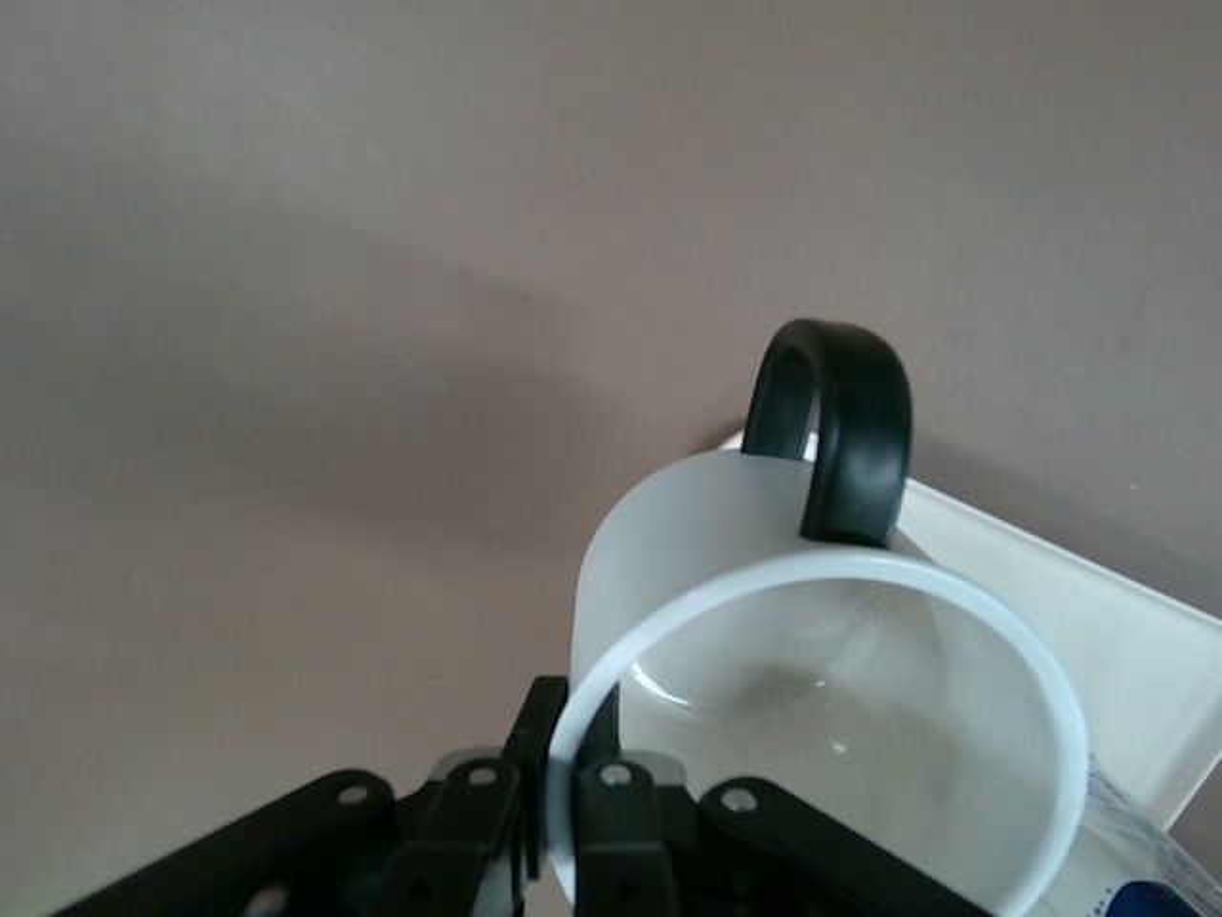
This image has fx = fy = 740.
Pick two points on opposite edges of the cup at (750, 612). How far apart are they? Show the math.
Actual size ≈ 8.2 cm
Endpoints: (578, 606), (1023, 622)
Apparent size = √((1023 − 578)² + (622 − 606)²) = 445 px
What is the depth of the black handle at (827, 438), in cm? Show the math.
Actual size ≈ 3.7 cm
Endpoints: (808, 537), (851, 325)
Apparent size = √((851 − 808)² + (537 − 325)²) = 216 px
Distance = focal length × actual size / apparent size = 740 × 3.7 / 216 = 12.7 cm
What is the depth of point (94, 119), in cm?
31.3
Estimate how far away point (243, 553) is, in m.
0.359
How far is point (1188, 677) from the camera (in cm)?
37.5
